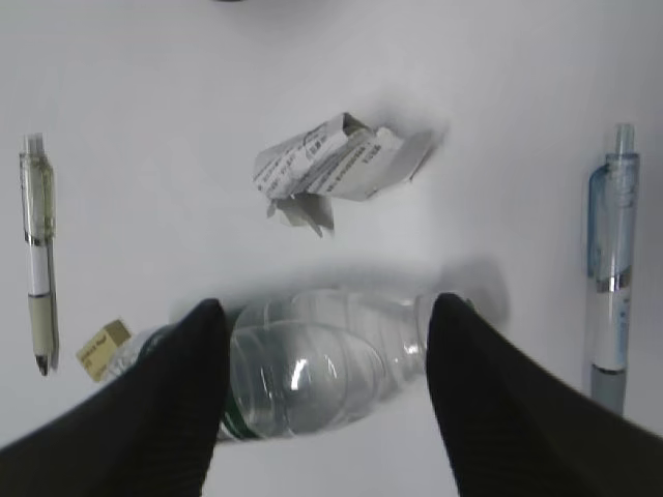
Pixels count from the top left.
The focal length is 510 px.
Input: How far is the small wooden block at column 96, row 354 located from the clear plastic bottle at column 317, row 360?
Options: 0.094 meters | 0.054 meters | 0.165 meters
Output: 0.165 meters
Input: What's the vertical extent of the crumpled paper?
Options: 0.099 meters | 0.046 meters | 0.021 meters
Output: 0.046 meters
